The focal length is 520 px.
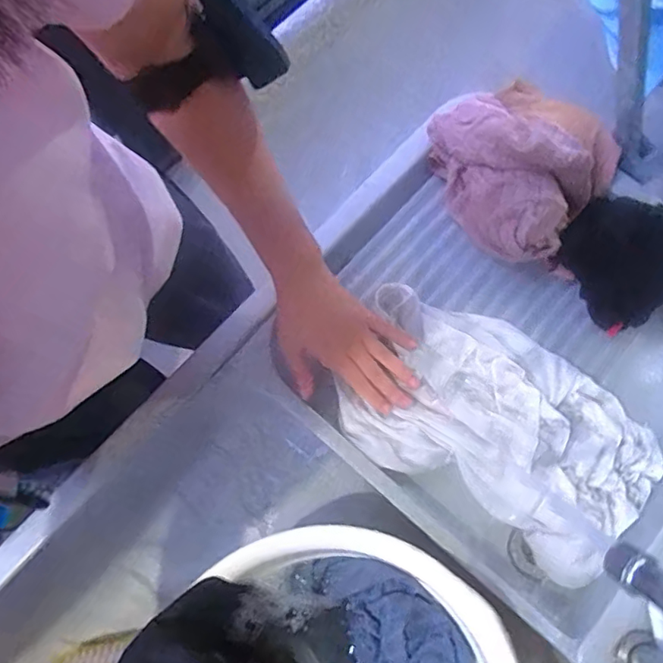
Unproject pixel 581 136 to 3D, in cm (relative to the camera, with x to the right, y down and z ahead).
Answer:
(27.1, -20.8, 53.2)

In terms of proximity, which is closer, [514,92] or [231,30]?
[231,30]

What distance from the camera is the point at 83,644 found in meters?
0.636

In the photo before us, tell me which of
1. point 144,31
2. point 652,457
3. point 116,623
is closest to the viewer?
point 144,31

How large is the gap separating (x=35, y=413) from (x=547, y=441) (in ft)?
1.513

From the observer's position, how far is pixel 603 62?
1.638 m

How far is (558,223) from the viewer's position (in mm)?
529

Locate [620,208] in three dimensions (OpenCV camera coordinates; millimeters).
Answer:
(326, -137, 544)

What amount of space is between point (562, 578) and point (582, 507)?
0.076m

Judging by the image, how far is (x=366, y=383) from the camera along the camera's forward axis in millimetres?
533

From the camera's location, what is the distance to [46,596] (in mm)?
588

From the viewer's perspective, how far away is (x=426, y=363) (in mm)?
551

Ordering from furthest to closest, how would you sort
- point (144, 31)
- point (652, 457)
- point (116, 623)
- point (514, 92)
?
1. point (116, 623)
2. point (514, 92)
3. point (652, 457)
4. point (144, 31)

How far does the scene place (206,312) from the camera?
68.0cm

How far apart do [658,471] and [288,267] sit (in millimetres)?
442

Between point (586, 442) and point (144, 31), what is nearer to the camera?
point (144, 31)

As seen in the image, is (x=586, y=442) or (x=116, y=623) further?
(x=116, y=623)

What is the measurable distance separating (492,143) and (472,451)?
1.048ft

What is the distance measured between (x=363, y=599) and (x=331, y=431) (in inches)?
6.93

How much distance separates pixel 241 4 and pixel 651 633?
0.601 meters

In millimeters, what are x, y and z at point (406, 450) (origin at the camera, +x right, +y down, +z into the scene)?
(83, 125, 532)

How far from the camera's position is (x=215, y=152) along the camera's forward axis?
43.2 cm

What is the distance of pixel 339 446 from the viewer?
534 millimetres
